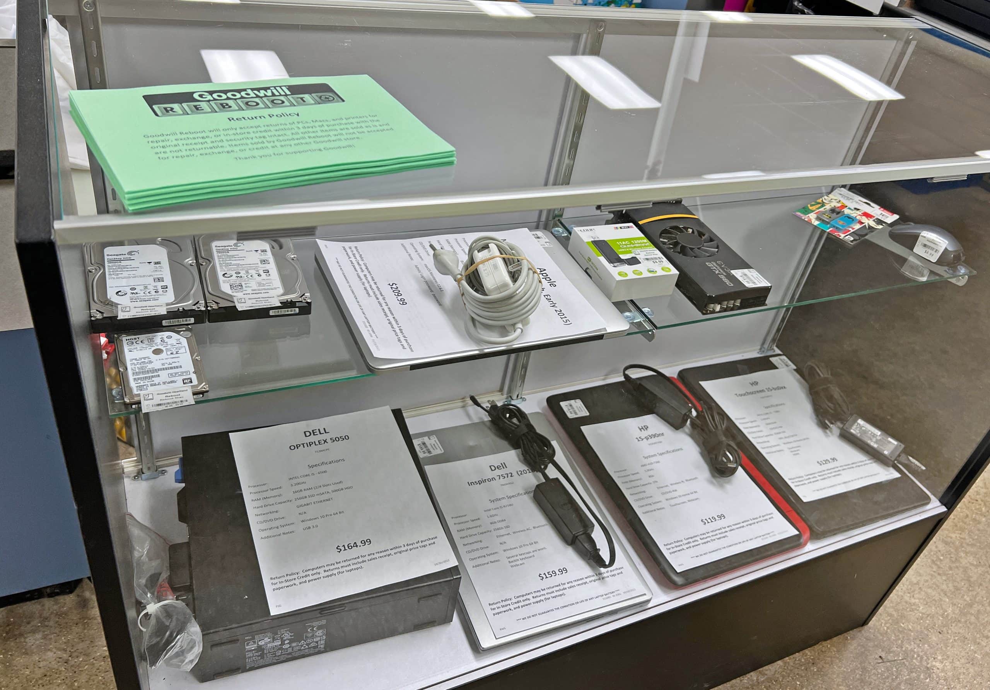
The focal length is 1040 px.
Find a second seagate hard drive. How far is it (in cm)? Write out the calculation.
Location: (250, 277)
Edges: (199, 261), (309, 295)
Size in the image = sqrt((309 - 199)^2 + (295 - 261)^2) = 115 px
True size: about 11.3 cm
Depth = focal length * true size / size in the image = 1040 * 11.3 / 115 = 102.2 cm
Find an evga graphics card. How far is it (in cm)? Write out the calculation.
Location: (701, 259)
Edges: (640, 208), (762, 305)
Size in the image = sqrt((762 - 640)^2 + (305 - 208)^2) = 156 px
True size: about 17.4 cm
Depth = focal length * true size / size in the image = 1040 * 17.4 / 156 = 116.0 cm
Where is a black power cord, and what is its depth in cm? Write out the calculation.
Location: (552, 486)
Edges: (472, 395), (607, 567)
Size in the image = sqrt((607 - 472)^2 + (567 - 395)^2) = 219 px
True size: about 28.8 cm
Depth = focal length * true size / size in the image = 1040 * 28.8 / 219 = 136.8 cm
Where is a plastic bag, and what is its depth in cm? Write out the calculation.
Location: (161, 604)
Edges: (131, 515), (182, 669)
Size in the image = sqrt((182 - 131)^2 + (669 - 515)^2) = 162 px
True size: about 17.2 cm
Depth = focal length * true size / size in the image = 1040 * 17.2 / 162 = 110.4 cm
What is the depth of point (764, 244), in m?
1.217
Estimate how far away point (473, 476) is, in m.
1.387
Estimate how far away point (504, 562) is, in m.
1.292
